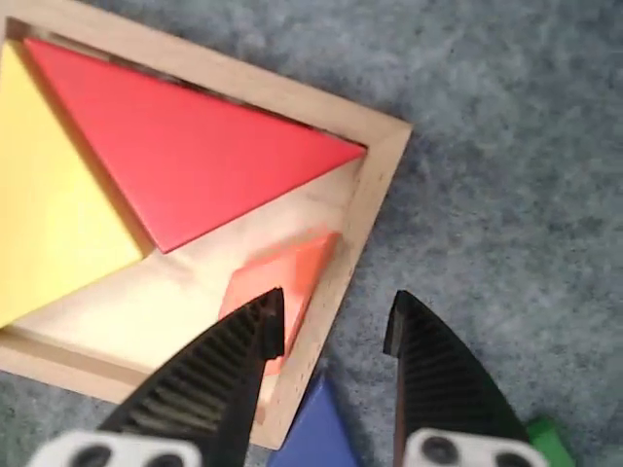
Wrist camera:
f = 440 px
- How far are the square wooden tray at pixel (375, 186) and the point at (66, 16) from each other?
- 9.5 cm
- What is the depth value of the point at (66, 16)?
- I'd say 11.7 cm.
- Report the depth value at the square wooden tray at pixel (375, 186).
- I'd say 12.6 cm.
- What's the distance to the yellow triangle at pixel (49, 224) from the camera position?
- It's 13.2 cm away.
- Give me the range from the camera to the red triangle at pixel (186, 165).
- I'd say 12.5 cm.
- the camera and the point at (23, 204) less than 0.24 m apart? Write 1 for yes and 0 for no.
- 1
